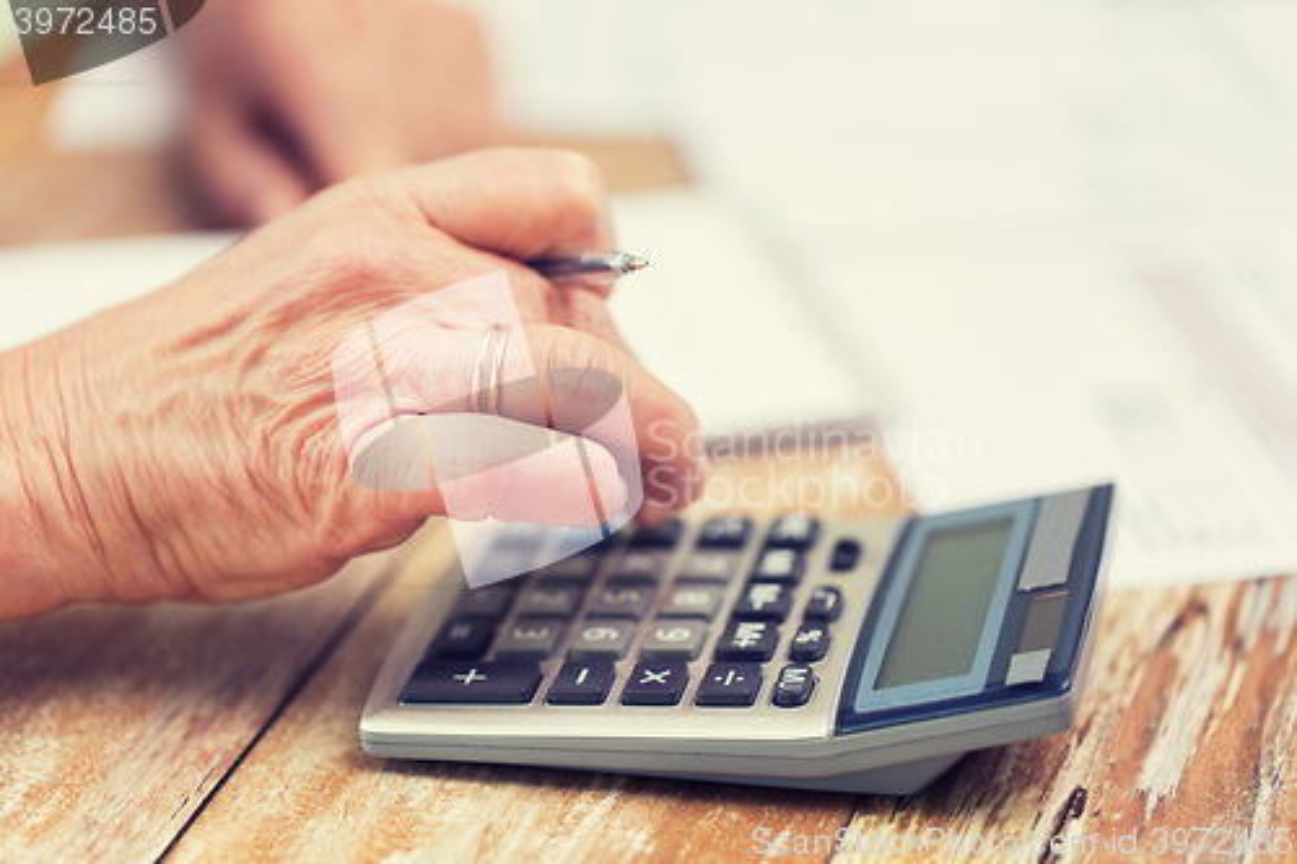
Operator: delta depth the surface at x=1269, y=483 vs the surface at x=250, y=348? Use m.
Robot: 0.053 meters
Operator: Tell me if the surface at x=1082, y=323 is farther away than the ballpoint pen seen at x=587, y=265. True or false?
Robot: True
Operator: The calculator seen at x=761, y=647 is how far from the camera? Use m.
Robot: 0.327 meters
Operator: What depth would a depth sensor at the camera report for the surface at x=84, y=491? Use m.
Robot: 0.342 meters
